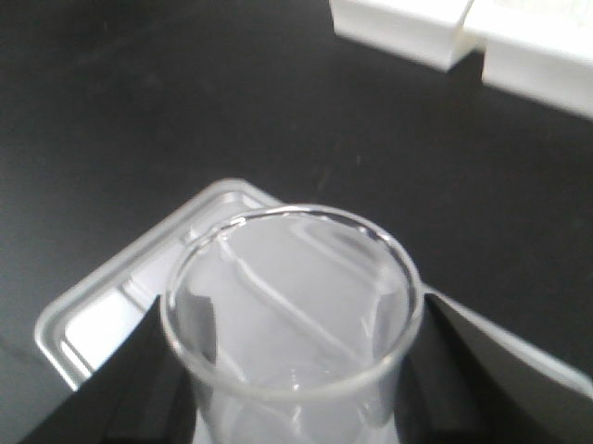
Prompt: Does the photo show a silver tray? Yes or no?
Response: Yes

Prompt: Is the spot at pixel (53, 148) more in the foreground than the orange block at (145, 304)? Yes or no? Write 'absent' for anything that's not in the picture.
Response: absent

